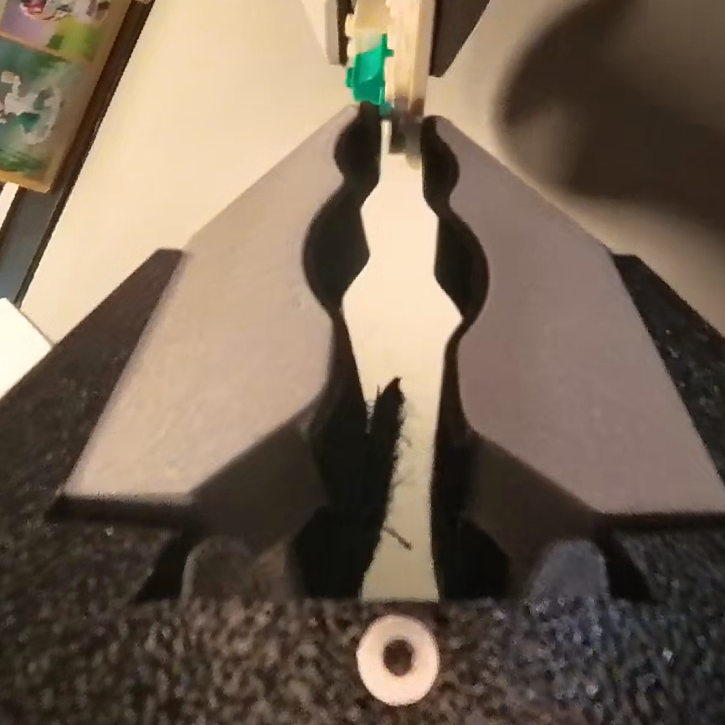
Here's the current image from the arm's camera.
point (635, 568) depth from viewpoint ... 2.6 in
nearest pick (point (495, 354), point (497, 43)) ... Point (495, 354)
point (693, 363) depth ... 3.1 in
Euclidean distance point (63, 403) to point (497, 43) ... 5.9 in
sensor-to-point (63, 403) distance ... 3.1 in
point (416, 273) camera range ... 7.2 in
point (495, 354) distance from point (635, 568) ... 1.0 in
measured depth of point (264, 472) ... 2.9 in
